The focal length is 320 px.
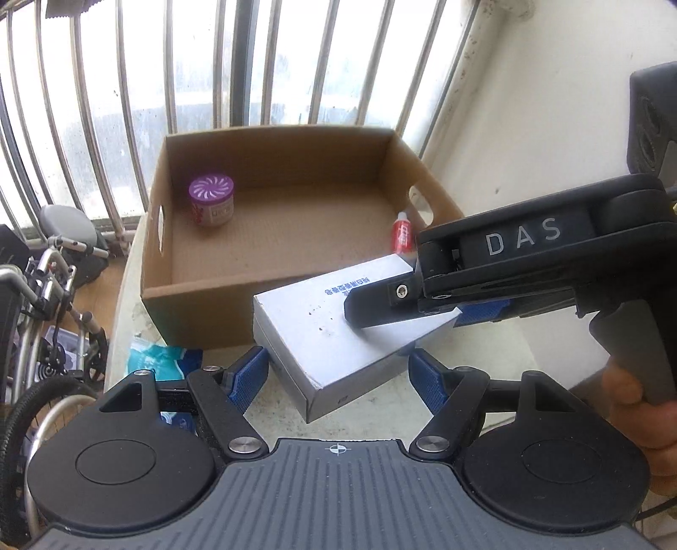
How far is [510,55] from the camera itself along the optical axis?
0.523 meters

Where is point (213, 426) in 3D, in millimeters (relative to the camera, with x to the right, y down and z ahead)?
(-31, 36, 68)

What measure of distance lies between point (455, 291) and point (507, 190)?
743 mm

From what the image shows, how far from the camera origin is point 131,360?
9.49 inches

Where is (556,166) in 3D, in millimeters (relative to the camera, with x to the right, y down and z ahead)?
(466, -250, 527)

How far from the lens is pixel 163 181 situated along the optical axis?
34.6cm

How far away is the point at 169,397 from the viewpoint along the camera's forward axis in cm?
8.9

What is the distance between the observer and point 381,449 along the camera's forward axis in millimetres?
62

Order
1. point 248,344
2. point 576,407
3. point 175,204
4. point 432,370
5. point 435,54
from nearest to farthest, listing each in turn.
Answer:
point 576,407 < point 432,370 < point 248,344 < point 175,204 < point 435,54

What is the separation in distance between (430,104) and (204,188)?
0.647 metres

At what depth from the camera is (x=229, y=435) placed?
0.065m

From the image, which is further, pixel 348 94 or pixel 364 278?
pixel 348 94

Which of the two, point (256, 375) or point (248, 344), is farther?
point (248, 344)

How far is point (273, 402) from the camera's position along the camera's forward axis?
0.974ft

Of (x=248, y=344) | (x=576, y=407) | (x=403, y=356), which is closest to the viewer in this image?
(x=576, y=407)

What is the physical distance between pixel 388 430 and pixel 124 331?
322mm

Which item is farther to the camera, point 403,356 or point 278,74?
point 278,74

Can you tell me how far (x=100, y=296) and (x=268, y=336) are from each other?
3.278ft

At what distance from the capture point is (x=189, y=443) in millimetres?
59

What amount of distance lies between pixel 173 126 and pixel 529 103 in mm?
829

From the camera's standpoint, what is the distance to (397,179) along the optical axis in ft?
1.632

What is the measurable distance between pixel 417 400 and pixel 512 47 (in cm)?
78.3

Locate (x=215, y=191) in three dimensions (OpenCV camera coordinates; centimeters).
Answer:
(-16.7, -12.3, 38.8)
